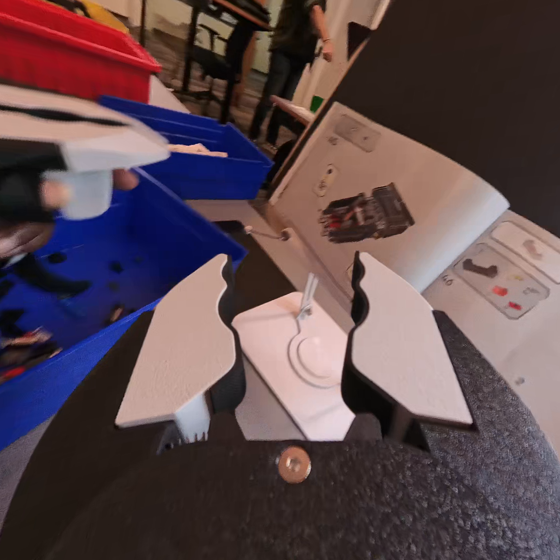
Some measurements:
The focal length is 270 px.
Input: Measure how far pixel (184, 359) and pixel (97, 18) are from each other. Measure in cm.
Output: 115.1
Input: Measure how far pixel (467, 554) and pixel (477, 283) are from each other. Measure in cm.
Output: 19.2
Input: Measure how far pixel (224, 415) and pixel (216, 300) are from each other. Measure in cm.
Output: 4.3
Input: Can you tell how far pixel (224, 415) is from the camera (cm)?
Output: 6.2
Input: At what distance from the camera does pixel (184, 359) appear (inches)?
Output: 3.0
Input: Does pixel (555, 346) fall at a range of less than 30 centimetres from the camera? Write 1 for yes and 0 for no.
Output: 1
